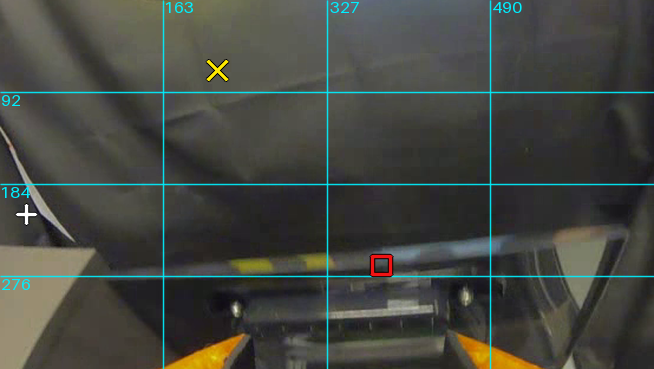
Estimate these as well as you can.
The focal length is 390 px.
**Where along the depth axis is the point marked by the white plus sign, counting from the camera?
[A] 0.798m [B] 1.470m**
[A]

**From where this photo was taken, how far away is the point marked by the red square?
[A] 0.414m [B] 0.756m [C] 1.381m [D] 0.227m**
[D]

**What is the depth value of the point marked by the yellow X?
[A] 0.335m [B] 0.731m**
[B]

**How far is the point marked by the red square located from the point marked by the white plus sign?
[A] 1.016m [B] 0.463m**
[A]

